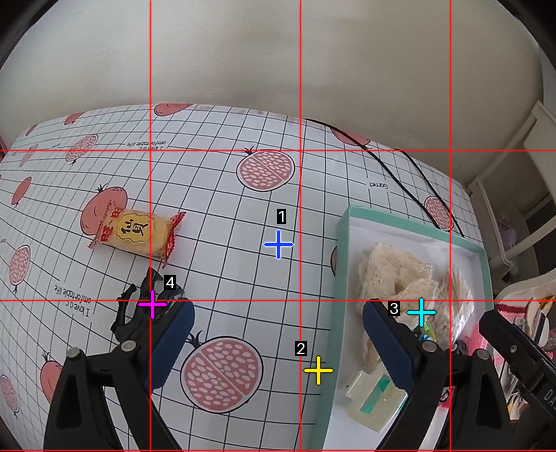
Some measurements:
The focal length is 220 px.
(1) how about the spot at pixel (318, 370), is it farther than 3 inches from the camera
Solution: Yep
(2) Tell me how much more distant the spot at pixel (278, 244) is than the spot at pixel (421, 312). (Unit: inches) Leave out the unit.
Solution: 3.0
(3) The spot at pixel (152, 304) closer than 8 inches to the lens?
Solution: Yep
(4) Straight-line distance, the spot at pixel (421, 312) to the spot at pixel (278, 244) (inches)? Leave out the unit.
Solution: 5.4
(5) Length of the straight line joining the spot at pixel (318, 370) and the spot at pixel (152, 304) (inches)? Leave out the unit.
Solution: 5.9
